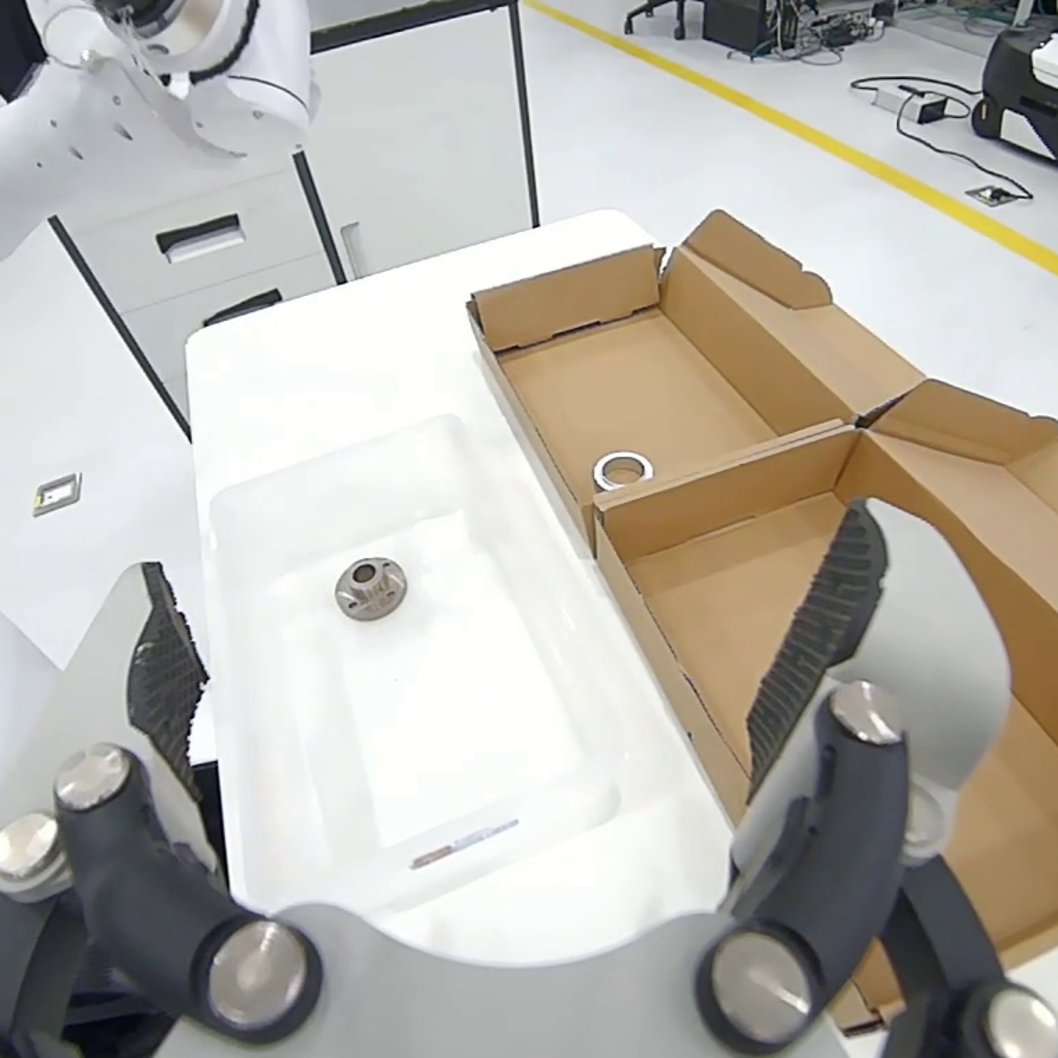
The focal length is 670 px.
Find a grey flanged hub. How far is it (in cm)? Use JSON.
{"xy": [368, 588], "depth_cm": 50.7}
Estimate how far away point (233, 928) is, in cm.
6.1
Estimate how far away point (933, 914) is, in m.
0.070
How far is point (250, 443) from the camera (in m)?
0.665
